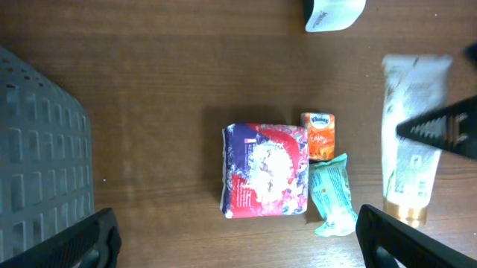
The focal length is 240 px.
the grey perforated basket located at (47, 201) side relative to gripper (left/right): Left.
approach-axis distance from fingertips to the grey perforated basket: 0.109 metres.
